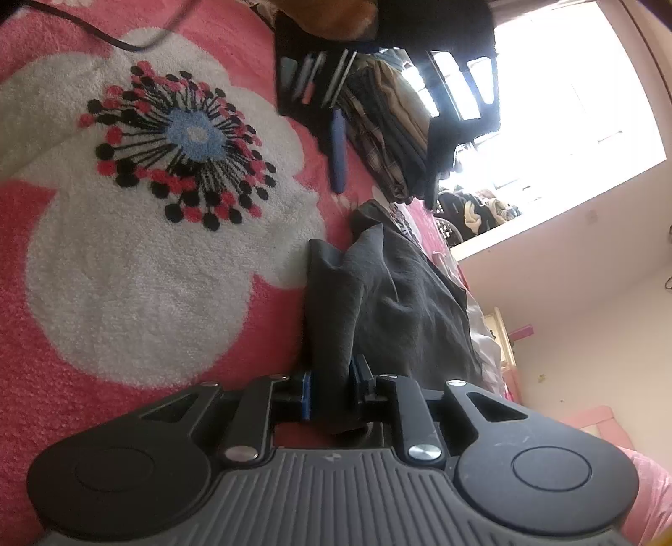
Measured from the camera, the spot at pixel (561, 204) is 1625 millimetres away.
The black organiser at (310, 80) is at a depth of 153 millimetres.
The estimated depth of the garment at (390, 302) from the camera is 176 millimetres.
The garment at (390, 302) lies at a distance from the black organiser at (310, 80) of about 138 millimetres.
